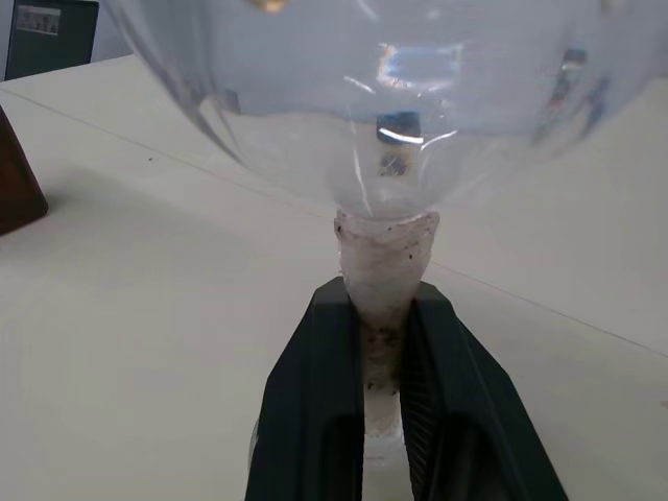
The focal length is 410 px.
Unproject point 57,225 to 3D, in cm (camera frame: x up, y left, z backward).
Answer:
(1.6, 16.8, -25.2)

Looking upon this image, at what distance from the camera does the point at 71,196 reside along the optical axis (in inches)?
11.03

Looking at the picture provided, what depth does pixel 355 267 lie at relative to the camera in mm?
71

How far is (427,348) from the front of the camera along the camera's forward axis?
0.224 feet

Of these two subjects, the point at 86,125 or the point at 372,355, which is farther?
the point at 86,125

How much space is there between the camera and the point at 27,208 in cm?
23.4

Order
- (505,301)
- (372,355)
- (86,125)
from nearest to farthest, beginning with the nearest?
(372,355) < (505,301) < (86,125)

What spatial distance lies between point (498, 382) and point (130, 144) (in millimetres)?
368

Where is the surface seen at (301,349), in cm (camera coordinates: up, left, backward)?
(-1.6, 0.5, -6.8)

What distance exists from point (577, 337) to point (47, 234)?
28.9cm

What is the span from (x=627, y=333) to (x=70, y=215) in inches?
12.27

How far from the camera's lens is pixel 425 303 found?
3.04 inches

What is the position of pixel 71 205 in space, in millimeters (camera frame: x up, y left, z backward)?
(32, 172, -271)

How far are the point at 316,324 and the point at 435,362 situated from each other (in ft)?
0.068

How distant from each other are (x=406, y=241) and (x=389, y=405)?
1.45 inches

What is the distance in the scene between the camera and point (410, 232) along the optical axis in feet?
0.217

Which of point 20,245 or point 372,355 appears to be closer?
point 372,355

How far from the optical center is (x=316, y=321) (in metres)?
0.072

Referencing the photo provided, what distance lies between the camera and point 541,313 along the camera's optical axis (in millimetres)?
183

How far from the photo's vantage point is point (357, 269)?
71 millimetres

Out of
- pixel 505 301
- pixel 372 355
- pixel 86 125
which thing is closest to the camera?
pixel 372 355
